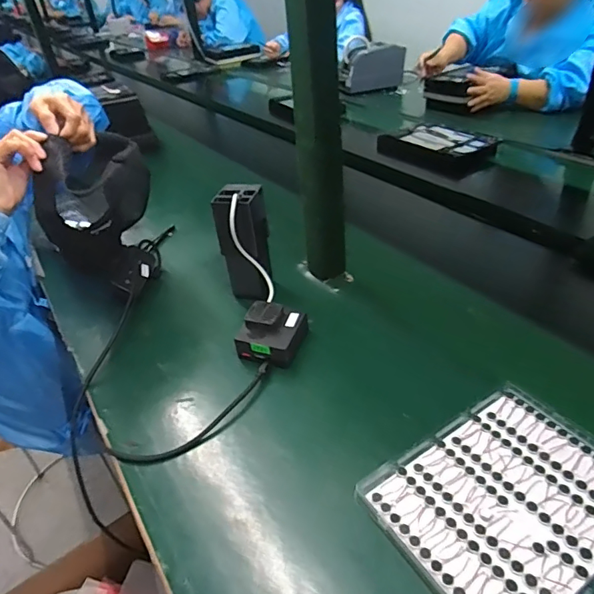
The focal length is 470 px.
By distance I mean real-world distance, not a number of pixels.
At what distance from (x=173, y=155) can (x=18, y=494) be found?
1.01 meters

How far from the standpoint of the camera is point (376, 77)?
1530 mm

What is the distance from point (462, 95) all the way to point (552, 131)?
0.859ft

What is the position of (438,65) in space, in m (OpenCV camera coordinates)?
(0.424, -0.694, 1.408)

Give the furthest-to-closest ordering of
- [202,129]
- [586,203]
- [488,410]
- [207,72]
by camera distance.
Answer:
1. [202,129]
2. [207,72]
3. [586,203]
4. [488,410]

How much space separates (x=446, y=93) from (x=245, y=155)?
141.2cm

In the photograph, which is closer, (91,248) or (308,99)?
(308,99)

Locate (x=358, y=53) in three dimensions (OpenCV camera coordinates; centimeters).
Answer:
(19.7, -77.6, 150.1)

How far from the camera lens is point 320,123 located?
568 millimetres

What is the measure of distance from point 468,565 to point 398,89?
4.957 feet

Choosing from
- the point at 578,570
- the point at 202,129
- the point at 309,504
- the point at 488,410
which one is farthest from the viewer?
the point at 202,129

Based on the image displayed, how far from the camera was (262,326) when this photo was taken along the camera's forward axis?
0.58m

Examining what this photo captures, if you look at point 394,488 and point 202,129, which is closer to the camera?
point 394,488

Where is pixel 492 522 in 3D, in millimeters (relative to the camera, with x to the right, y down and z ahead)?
(165, 191, 398)

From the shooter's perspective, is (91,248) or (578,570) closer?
(578,570)

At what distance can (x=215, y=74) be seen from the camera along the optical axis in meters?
2.16

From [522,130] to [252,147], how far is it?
1.52m

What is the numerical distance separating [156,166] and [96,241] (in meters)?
0.66

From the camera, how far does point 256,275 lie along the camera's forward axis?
0.66m

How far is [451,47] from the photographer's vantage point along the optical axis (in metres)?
1.40

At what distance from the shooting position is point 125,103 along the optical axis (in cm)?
116.2

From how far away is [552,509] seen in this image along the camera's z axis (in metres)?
0.40

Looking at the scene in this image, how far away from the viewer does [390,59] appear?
1506mm
